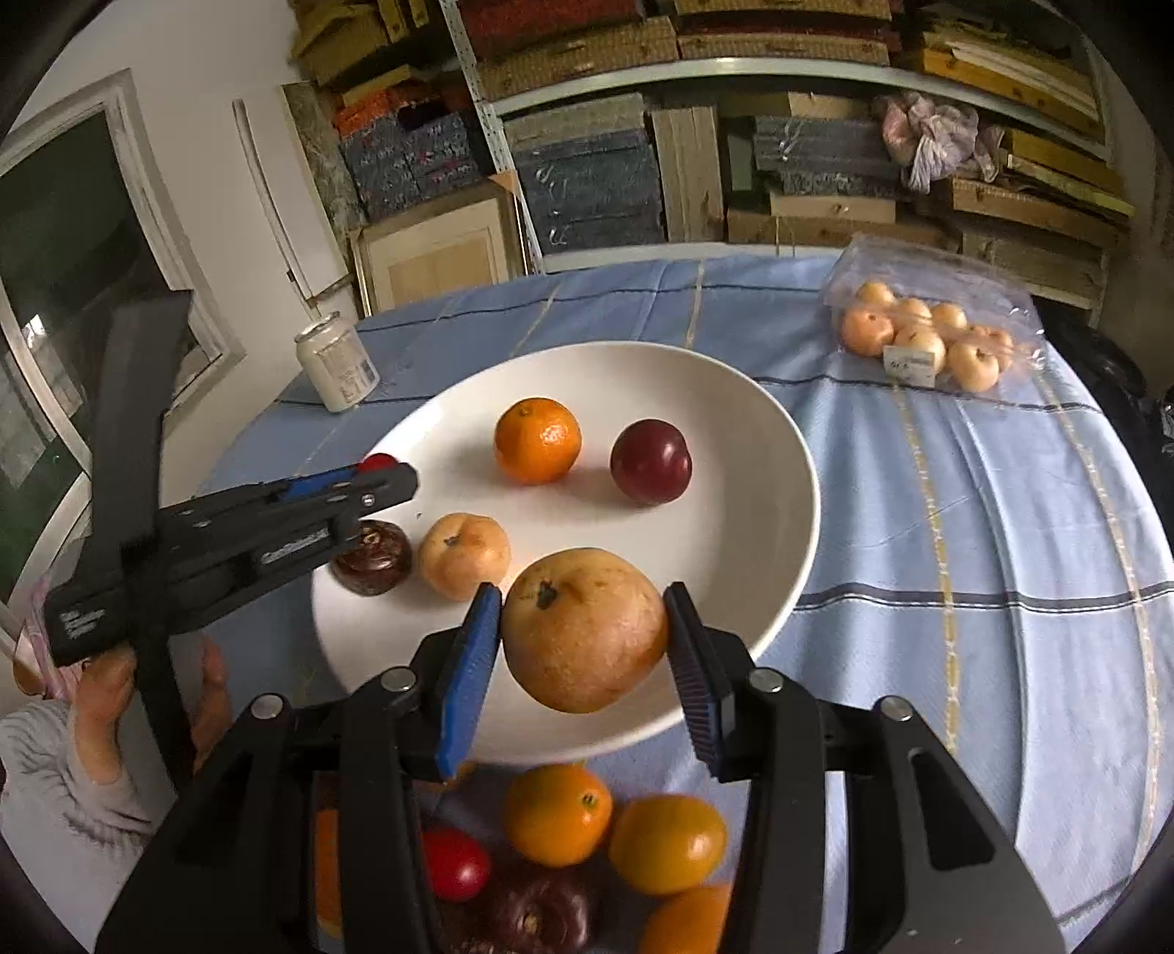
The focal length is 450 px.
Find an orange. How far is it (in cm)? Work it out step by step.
Location: (536, 439)
Edges: (494, 440), (581, 440)
Size in the image = 581 - 494 = 87 px
Actual size ≈ 4.6 cm
Depth = focal length · actual size / size in the image = 450 · 4.6 / 87 = 23.8 cm
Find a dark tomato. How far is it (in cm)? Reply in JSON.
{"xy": [458, 862], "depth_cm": 10.8}
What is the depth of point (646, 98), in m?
0.851
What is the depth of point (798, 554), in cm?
15.2
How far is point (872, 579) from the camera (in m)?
0.166
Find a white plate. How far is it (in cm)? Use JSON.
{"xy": [739, 534], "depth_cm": 19.2}
